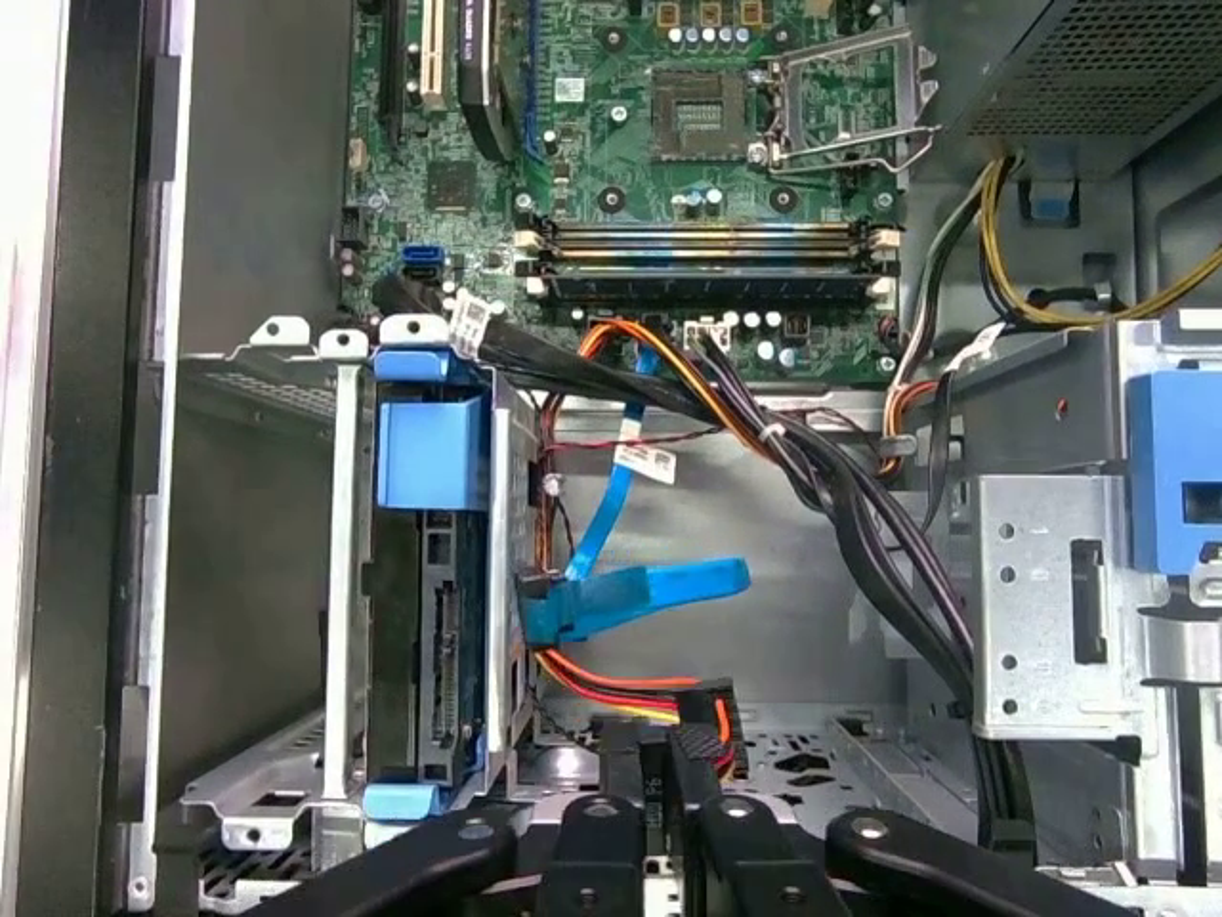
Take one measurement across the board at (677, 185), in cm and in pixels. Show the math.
Physical size ≈ 24.3 cm
Edges: (349, 171), (898, 196)
Apparent size = √((898 - 349)² + (196 - 171)²) = 550 px
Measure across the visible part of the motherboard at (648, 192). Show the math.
Physical size ≈ 24.3 cm
Edges: (346, 192), (898, 192)
Apparent size = 898 - 346 = 552 px
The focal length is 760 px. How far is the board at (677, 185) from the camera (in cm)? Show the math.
Distance = focal length × physical size / apparent size = 760 × 24.3 / 550 = 33.6 cm
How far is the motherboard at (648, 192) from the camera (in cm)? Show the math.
Distance = focal length × physical size / apparent size = 760 × 24.3 / 552 = 33.5 cm
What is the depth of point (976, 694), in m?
0.177
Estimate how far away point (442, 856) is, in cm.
10.1
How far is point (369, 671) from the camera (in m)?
0.188
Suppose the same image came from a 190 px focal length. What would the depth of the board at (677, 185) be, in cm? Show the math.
Distance = focal length × physical size / apparent size = 190 × 24.3 / 550 = 8.4 cm
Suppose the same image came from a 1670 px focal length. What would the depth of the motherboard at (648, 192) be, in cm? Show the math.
Distance = focal length × physical size / apparent size = 1670 × 24.3 / 552 = 73.5 cm
